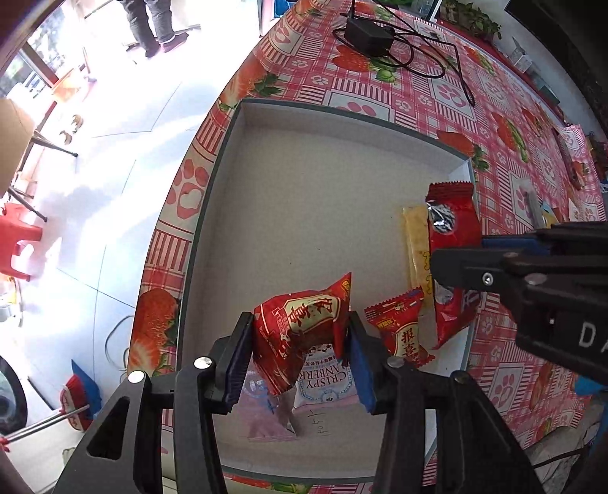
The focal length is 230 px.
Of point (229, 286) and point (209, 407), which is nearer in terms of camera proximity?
point (209, 407)

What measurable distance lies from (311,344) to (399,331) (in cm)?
6.6

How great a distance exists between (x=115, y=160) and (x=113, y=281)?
1.777ft

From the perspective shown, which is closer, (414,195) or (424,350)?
(424,350)

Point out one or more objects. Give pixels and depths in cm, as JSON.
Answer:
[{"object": "gold label", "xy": [304, 323], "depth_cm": 9.2}, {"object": "small red packet", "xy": [403, 327], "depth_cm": 12.9}, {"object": "white cranberry crisp packet", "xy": [327, 384], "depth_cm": 13.3}, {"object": "grey tray", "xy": [342, 114], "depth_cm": 14.8}, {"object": "pinkish sachet", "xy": [266, 414], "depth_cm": 13.3}]

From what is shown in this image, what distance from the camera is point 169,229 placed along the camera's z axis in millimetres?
144

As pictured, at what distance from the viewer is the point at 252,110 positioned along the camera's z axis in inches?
5.94

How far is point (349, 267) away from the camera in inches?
6.36

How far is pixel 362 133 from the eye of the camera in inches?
6.44

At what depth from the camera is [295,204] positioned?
16.6cm

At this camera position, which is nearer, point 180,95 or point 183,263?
point 183,263

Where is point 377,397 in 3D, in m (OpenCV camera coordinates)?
(0.025, 0.044, 0.062)

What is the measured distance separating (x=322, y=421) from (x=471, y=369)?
0.14m

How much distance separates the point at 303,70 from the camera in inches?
7.57

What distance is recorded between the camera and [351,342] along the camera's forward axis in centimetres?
9.3

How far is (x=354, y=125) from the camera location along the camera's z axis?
15.6 centimetres

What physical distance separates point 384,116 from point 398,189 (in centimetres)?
8.4

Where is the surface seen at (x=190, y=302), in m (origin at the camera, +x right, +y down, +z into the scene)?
(-0.066, 0.026, 0.131)
